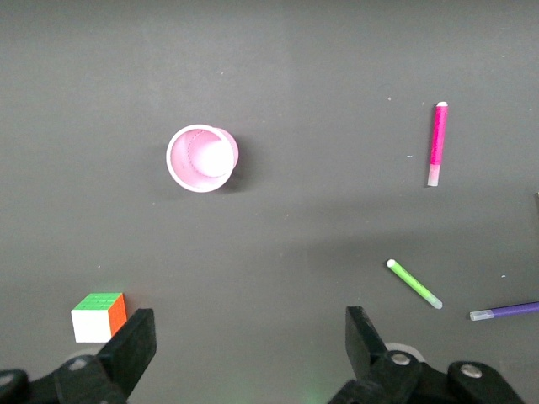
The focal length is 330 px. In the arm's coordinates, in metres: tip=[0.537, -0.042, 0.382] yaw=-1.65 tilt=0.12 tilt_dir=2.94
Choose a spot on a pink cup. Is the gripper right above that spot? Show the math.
Pink cup: at (203, 151)
Spot straight below the gripper: (269, 195)
Gap right in the picture ~ -0.104 m
Gap up in the picture ~ 0.076 m
Picture right, in the arm's axes = (cos(yaw), sin(yaw)) = (cos(-1.65), sin(-1.65)) = (-0.079, -0.997)
Picture up, in the arm's axes = (-sin(yaw), cos(yaw)) = (0.997, -0.079)
Move = gap right * picture right + gap up * picture up = -0.104 * (-0.079, -0.997) + 0.076 * (0.997, -0.079) = (0.084, 0.098) m
New position = tip + move = (0.537, -0.042) + (0.084, 0.098) = (0.621, 0.056) m
Length of the move = sqrt(0.084**2 + 0.098**2) = 0.129 m
Lined up (within 0.02 m)? 0.129 >= 0.02, so no
